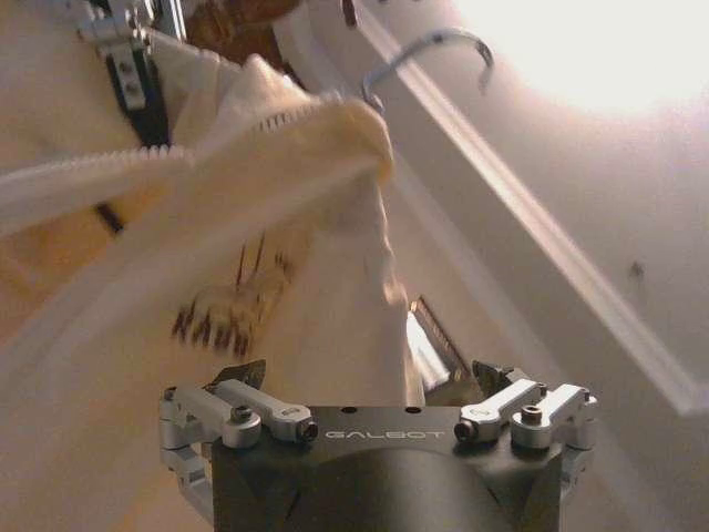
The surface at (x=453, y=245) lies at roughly 2.88 m from the camera.
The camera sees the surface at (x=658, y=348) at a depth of 1.99 m.
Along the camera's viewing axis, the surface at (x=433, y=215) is 2.96 m out.
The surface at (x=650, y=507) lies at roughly 2.41 m from the camera.
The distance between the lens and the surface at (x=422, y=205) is 3.01 m.
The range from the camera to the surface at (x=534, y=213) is 2.24 m.
